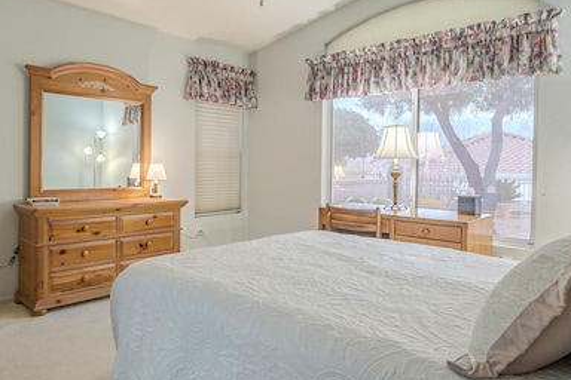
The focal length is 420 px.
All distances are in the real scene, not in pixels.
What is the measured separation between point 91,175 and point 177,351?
255 centimetres

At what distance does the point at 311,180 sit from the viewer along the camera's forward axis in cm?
455

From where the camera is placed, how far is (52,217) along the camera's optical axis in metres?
2.92

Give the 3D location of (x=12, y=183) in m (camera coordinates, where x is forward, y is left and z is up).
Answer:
(3.13, 2.18, 0.05)

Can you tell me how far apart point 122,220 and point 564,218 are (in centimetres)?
331

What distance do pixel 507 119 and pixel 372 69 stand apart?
3.82 ft

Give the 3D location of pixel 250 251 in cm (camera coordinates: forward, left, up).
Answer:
(213, 19, -30)

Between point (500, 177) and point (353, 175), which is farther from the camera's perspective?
point (353, 175)

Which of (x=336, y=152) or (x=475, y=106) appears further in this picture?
(x=336, y=152)

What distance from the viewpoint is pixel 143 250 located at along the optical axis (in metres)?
3.58

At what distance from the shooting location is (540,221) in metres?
3.46

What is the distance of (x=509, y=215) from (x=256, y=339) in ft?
9.74

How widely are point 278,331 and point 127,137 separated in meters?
3.07

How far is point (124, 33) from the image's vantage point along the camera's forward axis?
3724 millimetres

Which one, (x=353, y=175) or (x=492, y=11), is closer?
(x=492, y=11)

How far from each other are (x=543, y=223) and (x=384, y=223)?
1.11m

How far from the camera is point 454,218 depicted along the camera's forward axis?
132 inches

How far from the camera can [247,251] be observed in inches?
83.9

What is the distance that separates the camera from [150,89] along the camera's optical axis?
153 inches

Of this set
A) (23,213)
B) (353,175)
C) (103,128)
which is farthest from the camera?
(353,175)

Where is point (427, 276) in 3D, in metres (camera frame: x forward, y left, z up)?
(1.82, -0.55, -0.34)

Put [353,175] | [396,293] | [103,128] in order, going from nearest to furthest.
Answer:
[396,293] → [103,128] → [353,175]

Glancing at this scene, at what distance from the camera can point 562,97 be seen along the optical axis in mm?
3297
